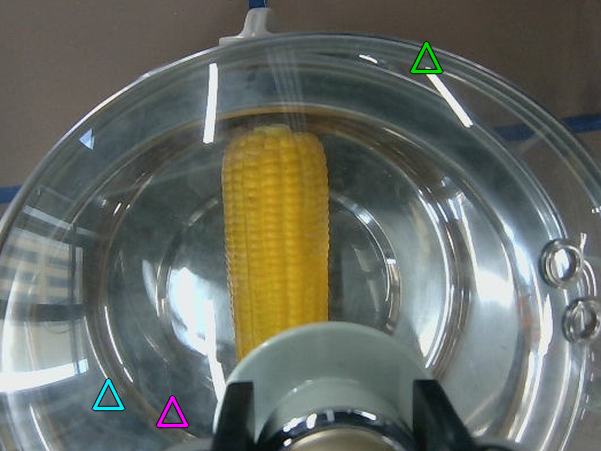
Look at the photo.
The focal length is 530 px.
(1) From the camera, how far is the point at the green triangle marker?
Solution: 19.4 cm
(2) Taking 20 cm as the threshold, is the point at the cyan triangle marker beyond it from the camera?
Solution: Yep
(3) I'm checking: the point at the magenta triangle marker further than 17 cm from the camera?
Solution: Yep
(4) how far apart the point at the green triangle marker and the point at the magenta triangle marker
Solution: 21.1 cm
